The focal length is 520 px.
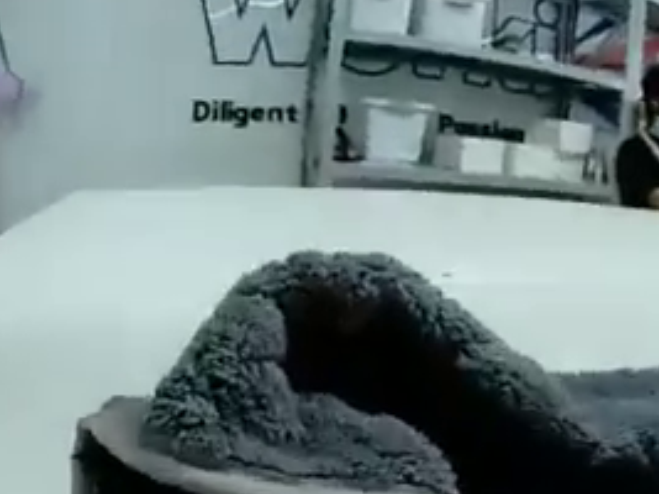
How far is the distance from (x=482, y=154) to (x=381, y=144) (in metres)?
0.48

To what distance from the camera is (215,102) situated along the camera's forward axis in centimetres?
254.2

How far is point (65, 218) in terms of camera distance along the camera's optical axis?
0.68m

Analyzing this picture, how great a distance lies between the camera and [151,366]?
0.874ft

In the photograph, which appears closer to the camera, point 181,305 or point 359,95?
point 181,305

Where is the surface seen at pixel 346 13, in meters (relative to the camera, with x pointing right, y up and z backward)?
(0.043, 0.951, -1.993)

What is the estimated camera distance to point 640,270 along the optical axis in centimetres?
52.0

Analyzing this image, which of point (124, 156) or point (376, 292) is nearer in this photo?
point (376, 292)

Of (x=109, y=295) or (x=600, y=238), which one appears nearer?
(x=109, y=295)

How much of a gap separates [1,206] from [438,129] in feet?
7.73

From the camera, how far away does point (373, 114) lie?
7.359ft

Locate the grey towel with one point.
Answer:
(600, 423)

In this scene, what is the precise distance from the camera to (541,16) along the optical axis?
9.089ft

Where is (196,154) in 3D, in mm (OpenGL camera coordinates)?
(-680, 471, -2577)

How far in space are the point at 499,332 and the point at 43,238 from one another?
515mm

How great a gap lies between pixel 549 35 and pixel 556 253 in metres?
2.78

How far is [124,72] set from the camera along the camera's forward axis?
2.37 meters

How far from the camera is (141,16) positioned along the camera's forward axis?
231.8cm
